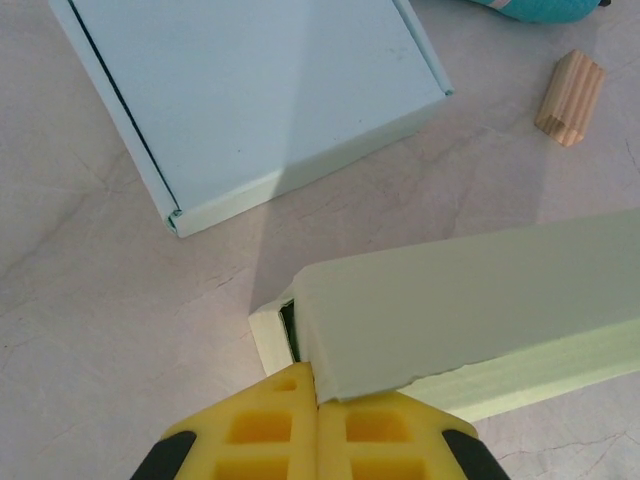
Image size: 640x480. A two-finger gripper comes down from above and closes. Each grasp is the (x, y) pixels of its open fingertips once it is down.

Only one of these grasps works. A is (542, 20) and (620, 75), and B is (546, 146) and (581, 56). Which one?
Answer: B

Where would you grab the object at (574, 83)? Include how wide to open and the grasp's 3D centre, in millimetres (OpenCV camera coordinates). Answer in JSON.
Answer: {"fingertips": [[536, 79], [592, 120]], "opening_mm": 52, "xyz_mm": [173, -98, 269]}

